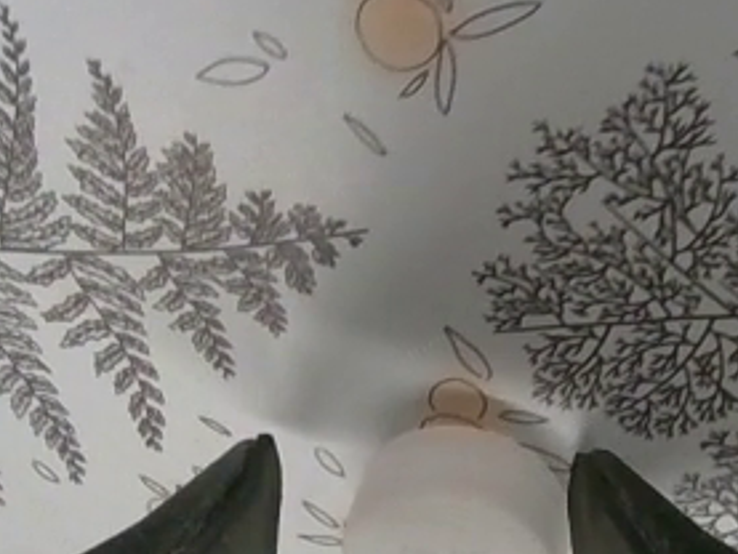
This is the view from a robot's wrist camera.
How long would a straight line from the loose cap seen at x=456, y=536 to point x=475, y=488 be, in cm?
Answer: About 0.8 cm.
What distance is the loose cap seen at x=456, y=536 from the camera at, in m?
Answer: About 0.146 m.
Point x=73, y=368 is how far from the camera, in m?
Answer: About 0.163 m.
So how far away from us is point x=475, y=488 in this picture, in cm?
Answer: About 14.4 cm.
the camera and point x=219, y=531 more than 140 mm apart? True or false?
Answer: False.
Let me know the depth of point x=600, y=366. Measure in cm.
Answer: About 13.8 cm.
